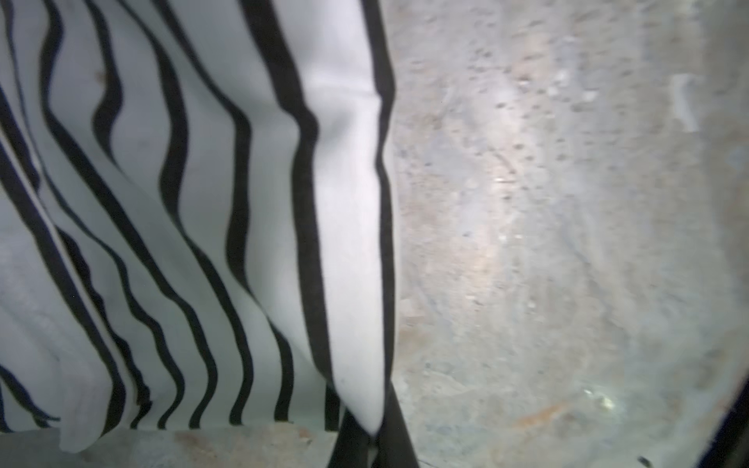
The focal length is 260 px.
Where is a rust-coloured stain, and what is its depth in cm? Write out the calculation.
Pixel: (539, 418)
Edge pixels: (515, 428), (566, 407)
Apparent size = √((566 - 515)² + (428 - 407)²) = 55 px
True size ≈ 2.7 cm
Depth = focal length × true size / apparent size = 260 × 2.7 / 55 = 12.8 cm
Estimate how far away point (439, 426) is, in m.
0.137
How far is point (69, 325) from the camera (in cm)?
11.7
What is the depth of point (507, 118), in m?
0.097
